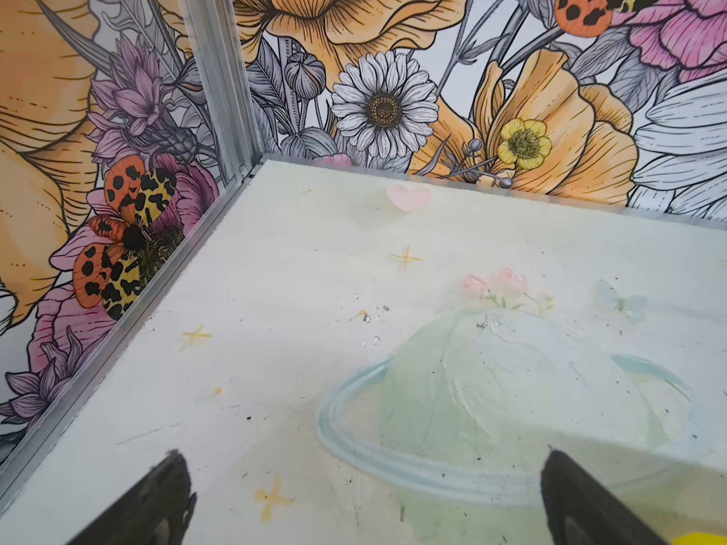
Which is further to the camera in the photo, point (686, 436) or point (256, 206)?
point (256, 206)

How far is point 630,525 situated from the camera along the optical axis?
6.8 cm

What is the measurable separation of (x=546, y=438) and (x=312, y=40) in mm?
418

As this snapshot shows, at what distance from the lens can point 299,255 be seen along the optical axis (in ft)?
1.180

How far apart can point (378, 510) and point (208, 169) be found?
1.341 ft

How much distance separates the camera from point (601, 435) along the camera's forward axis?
244 mm

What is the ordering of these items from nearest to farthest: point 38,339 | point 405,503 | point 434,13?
1. point 405,503
2. point 38,339
3. point 434,13

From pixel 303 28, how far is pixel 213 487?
16.07 inches

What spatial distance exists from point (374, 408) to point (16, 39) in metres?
0.332

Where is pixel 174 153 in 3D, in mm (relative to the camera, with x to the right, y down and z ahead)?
(-207, -122, 397)

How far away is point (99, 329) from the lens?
346 mm

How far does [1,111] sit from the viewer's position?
0.785 feet

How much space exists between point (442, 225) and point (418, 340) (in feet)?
0.462

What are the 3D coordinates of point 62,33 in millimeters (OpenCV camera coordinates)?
(-219, -163, 265)

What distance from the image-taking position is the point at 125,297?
368 millimetres

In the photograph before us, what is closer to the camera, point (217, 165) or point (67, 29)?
point (67, 29)

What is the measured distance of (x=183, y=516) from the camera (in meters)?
0.092

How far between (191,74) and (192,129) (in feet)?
0.174

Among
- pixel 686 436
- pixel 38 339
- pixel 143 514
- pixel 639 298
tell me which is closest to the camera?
pixel 143 514

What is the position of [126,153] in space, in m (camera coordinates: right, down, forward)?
(-0.221, -0.104, 0.338)

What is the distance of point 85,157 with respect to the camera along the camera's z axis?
0.986 feet

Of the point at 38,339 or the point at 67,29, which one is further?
the point at 38,339

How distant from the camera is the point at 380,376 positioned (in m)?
0.274
